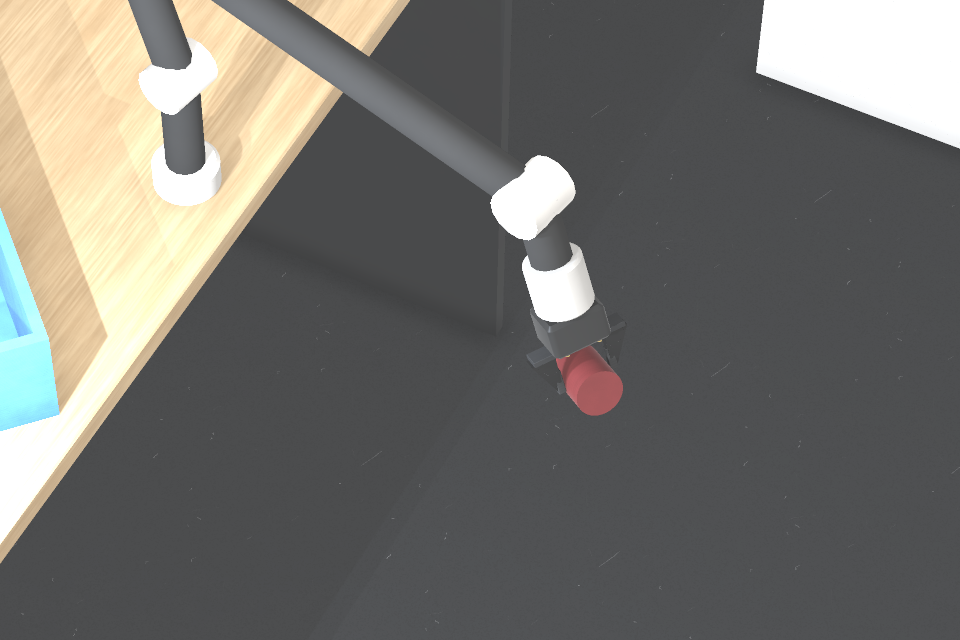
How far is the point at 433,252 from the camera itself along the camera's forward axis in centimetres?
434.3

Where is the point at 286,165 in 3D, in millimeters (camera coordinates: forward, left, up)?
(3473, 203, 162)

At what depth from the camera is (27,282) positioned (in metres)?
3.188

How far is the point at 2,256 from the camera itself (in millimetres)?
3232

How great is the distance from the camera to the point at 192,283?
3351 millimetres

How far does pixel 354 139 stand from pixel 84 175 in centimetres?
85.5

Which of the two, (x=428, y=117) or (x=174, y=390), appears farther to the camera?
(x=174, y=390)

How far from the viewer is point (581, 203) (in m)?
4.561

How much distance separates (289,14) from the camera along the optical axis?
3105 millimetres

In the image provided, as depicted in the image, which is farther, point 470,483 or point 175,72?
point 470,483

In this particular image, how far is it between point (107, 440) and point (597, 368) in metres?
1.303

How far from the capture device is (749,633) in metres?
4.125

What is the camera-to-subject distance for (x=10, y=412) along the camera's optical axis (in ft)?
10.527

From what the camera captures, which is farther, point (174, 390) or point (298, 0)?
point (174, 390)

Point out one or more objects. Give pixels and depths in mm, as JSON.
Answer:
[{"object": "cylinder", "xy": [590, 381], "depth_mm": 3140}]

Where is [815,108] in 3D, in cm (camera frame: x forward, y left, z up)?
(467.7, -47.5, 29.9)

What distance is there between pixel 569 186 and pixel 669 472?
128.5cm

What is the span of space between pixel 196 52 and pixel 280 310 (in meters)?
1.176
